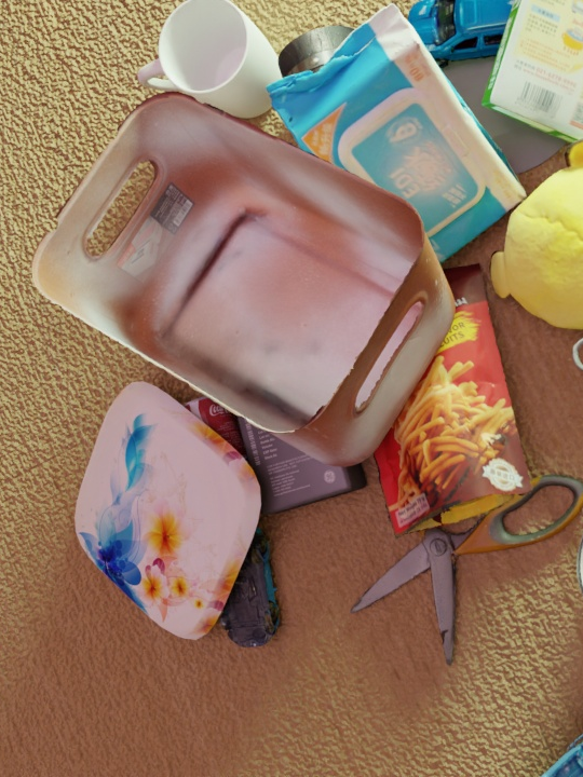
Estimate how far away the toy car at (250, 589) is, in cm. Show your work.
Endpoints: (268, 539), (228, 637)
Physical span: about 9.0 cm
Apparent span = sqrt((268 - 228)^2 + (637 - 539)^2) = 106 px
Focal length: about 990 px
Distance = focal length * physical span / apparent span = 990 * 9.0 / 106 = 84.1 cm
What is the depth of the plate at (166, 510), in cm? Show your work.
Endpoints: (204, 422), (129, 598)
Physical span: about 16.2 cm
Apparent span = sqrt((204 - 129)^2 + (598 - 422)^2) = 191 px
Distance = focal length * physical span / apparent span = 990 * 16.2 / 191 = 84.0 cm
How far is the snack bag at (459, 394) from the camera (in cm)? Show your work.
Endpoints: (446, 269), (500, 503)
Physical span: about 19.4 cm
Apparent span = sqrt((500 - 446)^2 + (503 - 269)^2) = 240 px
Distance = focal length * physical span / apparent span = 990 * 19.4 / 240 = 80.0 cm
